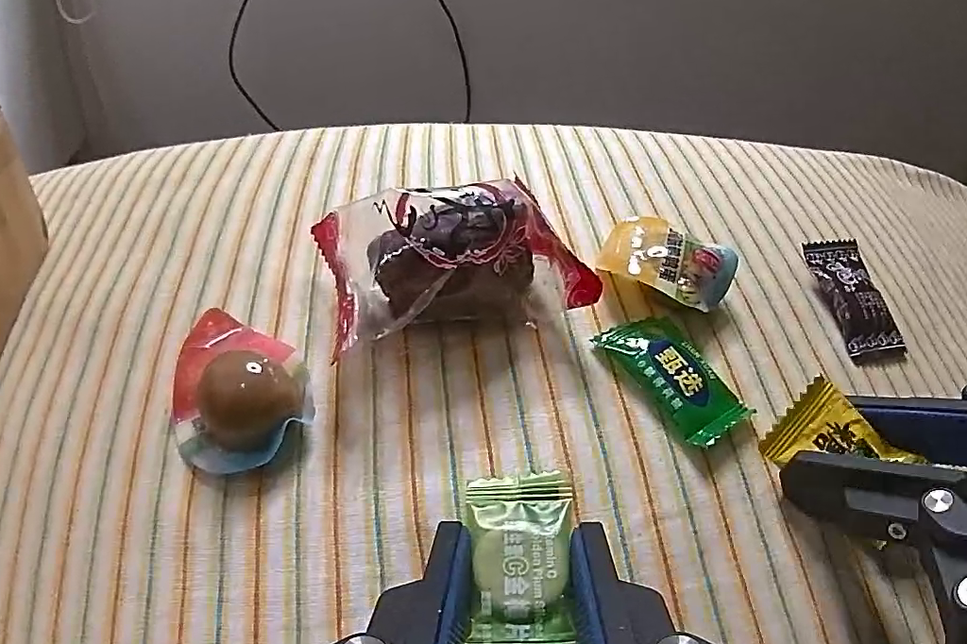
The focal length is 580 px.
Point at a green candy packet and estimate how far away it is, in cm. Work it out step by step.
Location: (654, 353)
Endpoints: (624, 324), (727, 430)
Span in pixels = √((727 − 624)² + (430 − 324)²) = 148 px
Real span ≈ 4.3 cm
Distance from the camera = focal length × real span ÷ span in pixels = 580 × 4.3 ÷ 148 = 16.9 cm
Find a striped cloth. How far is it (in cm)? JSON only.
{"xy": [104, 574], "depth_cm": 10.8}
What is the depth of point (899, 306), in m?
0.202
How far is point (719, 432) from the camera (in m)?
0.149
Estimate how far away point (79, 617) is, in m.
0.100
